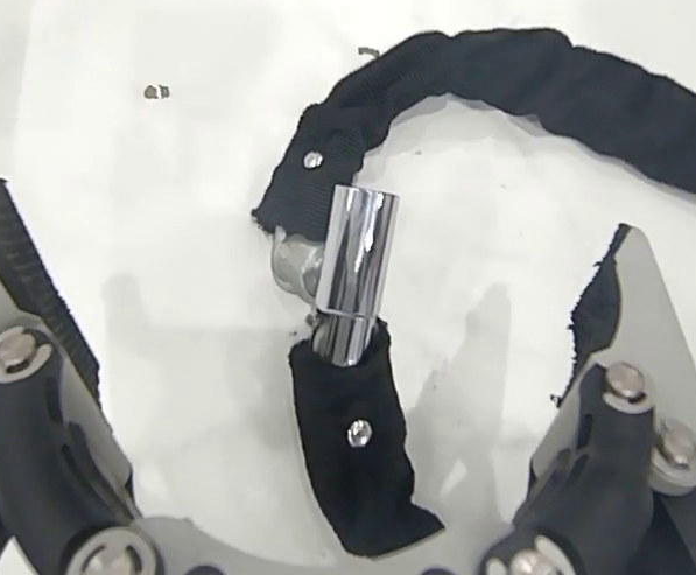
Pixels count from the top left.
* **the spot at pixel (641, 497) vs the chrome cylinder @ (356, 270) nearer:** spot at pixel (641, 497)
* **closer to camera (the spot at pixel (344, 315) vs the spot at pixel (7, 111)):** spot at pixel (344, 315)
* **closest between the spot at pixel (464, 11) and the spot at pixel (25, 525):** spot at pixel (25, 525)
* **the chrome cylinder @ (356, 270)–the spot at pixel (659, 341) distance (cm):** 7.3
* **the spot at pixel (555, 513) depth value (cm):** 7.5
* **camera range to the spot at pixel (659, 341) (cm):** 9.9
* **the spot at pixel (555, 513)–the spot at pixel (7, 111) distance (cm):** 20.6
